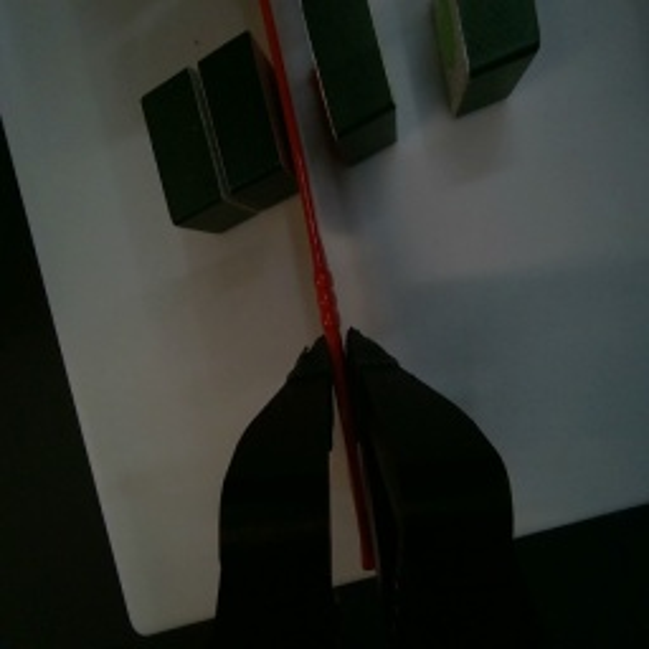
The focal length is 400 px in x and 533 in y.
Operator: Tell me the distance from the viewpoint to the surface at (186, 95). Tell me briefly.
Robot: 125 mm.
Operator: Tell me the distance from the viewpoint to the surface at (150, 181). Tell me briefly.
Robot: 174 mm.
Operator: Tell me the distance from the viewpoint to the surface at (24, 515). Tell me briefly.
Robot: 202 mm.
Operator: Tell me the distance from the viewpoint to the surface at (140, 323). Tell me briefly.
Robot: 182 mm.
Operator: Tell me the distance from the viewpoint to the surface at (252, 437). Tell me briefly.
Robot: 85 mm.
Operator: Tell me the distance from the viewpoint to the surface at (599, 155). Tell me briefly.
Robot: 149 mm.
